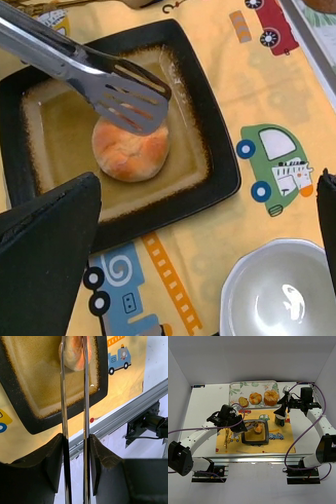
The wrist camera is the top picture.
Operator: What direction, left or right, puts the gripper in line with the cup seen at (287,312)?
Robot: right
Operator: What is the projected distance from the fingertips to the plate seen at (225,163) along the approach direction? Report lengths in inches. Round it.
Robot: 5
